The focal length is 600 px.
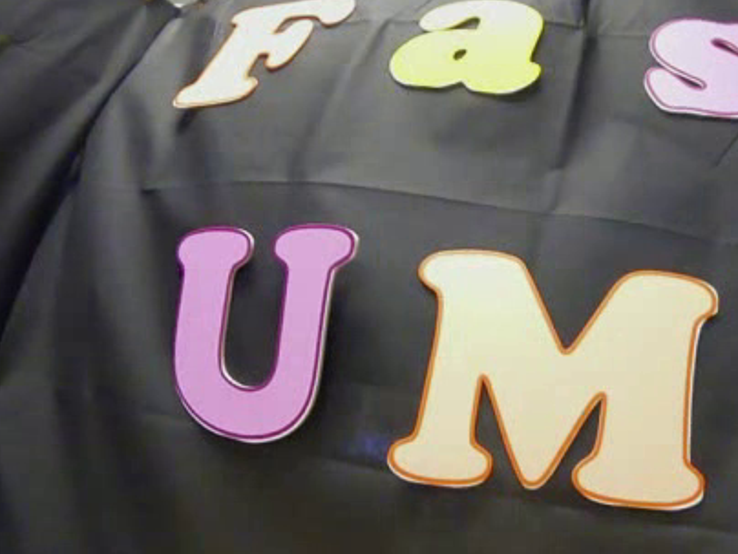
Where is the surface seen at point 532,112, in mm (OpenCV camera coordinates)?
(225, -290, 832)

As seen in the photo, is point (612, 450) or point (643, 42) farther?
point (643, 42)

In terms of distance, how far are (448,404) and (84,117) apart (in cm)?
97.9

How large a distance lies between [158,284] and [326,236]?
0.31 m

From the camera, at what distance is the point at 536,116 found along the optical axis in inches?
32.55

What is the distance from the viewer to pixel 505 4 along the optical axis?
952mm

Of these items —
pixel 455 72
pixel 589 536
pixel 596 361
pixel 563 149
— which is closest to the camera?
pixel 589 536

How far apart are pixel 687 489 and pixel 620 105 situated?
63.5cm

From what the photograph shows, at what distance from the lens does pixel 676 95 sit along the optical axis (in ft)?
2.53

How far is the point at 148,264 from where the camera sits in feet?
3.00

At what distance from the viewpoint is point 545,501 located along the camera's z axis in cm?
59.7

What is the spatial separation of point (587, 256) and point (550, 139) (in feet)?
0.73

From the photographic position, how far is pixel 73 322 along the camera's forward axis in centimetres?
92.9

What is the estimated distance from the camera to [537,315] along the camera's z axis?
685 millimetres

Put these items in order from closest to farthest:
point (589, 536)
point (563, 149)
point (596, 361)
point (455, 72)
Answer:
point (589, 536) < point (596, 361) < point (563, 149) < point (455, 72)

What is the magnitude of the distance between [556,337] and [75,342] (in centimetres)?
77.2

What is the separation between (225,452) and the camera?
2.462 feet

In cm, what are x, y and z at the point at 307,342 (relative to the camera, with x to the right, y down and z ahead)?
(-7.9, 9.1, 74.2)

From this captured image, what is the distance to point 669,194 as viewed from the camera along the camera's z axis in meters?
0.71

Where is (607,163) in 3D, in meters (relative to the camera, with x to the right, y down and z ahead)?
(0.317, -0.193, 0.761)

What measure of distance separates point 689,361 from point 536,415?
20.3 cm

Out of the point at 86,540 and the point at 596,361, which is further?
the point at 86,540

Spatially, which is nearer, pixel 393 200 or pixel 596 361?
pixel 596 361
